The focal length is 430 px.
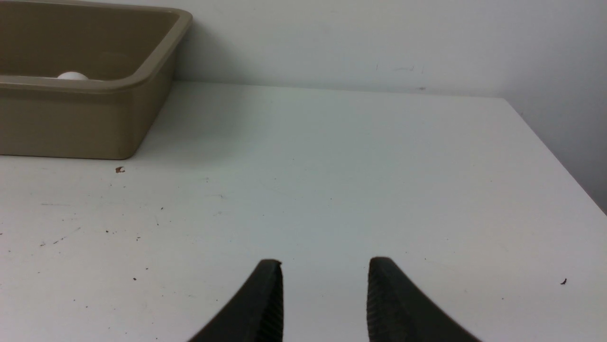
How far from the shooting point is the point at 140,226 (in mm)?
350

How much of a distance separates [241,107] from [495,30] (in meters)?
0.34

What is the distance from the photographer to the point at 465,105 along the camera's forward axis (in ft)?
1.90

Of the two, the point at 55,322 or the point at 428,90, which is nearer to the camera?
the point at 55,322

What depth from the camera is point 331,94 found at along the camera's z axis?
57.5cm

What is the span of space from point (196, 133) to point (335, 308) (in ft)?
0.87

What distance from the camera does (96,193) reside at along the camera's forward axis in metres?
0.38

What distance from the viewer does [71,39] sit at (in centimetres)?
52.2

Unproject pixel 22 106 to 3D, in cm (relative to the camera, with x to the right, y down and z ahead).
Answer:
(-24.2, -6.1, 36.0)

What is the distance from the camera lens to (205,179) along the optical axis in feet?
1.33

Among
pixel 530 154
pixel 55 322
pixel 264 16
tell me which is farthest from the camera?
pixel 264 16

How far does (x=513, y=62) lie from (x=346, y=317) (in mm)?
452

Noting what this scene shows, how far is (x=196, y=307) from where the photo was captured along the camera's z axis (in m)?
0.29

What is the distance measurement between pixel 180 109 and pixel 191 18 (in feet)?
0.36

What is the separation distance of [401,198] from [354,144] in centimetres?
9.8

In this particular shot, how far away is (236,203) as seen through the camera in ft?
1.25

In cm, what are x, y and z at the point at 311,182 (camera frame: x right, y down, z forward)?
(-0.1, 0.4, 41.4)

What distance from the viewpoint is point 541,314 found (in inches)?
12.12

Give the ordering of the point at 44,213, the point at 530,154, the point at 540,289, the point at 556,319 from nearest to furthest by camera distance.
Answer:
the point at 556,319
the point at 540,289
the point at 44,213
the point at 530,154

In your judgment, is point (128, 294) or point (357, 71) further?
point (357, 71)

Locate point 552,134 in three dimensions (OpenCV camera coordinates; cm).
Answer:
(35.8, -6.7, 64.7)

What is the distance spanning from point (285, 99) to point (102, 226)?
0.934 feet
